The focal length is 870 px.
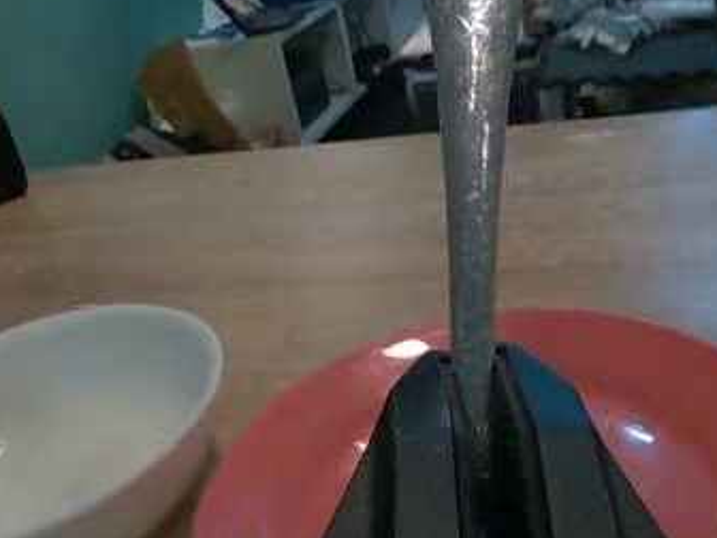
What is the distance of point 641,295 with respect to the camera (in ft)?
1.32

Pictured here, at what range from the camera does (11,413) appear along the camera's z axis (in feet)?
1.19

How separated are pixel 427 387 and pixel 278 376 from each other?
0.32 m

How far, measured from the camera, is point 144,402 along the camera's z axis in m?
0.35

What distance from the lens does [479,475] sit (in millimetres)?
91

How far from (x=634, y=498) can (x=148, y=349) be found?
304mm

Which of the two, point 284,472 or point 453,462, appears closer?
point 453,462

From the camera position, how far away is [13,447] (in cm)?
35.6

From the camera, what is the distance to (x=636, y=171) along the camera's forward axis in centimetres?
53.2

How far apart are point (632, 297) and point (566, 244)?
0.227 feet

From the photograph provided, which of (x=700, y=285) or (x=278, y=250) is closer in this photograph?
(x=700, y=285)

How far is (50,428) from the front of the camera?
0.36 m

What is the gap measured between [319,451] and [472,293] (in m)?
0.23

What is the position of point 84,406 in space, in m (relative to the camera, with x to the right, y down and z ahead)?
(-0.113, 0.056, 0.361)

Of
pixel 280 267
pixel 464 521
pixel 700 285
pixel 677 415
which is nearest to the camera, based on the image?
pixel 464 521

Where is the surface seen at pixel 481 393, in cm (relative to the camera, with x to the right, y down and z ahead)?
(1.4, 1.4, 9.6)

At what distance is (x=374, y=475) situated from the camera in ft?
0.26

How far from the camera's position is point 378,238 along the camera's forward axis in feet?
1.71

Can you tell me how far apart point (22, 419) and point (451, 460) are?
1.050ft

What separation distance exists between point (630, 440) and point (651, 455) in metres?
0.01

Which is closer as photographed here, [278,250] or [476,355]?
[476,355]

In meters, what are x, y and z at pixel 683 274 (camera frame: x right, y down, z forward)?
(0.155, 0.002, 0.415)

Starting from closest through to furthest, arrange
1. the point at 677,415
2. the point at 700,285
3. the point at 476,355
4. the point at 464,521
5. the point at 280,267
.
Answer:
the point at 464,521 → the point at 476,355 → the point at 677,415 → the point at 700,285 → the point at 280,267
